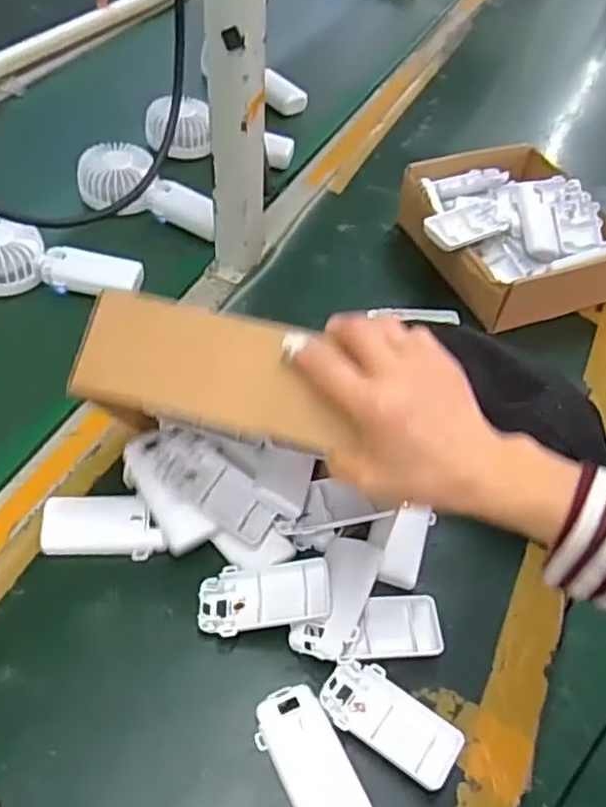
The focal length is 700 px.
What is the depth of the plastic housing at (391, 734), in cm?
46.4
